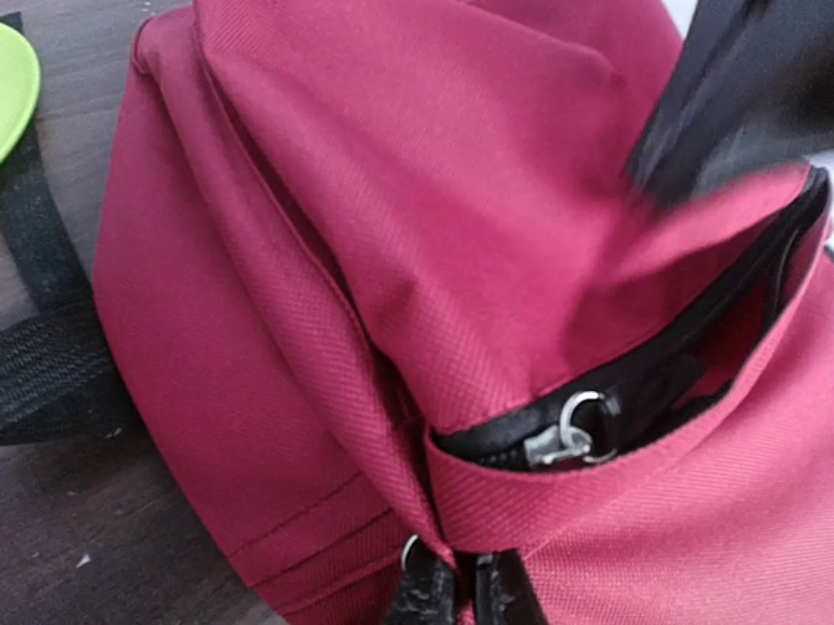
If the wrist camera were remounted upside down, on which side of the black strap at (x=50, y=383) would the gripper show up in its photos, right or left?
Left

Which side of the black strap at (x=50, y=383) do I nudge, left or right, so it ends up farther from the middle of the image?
Right

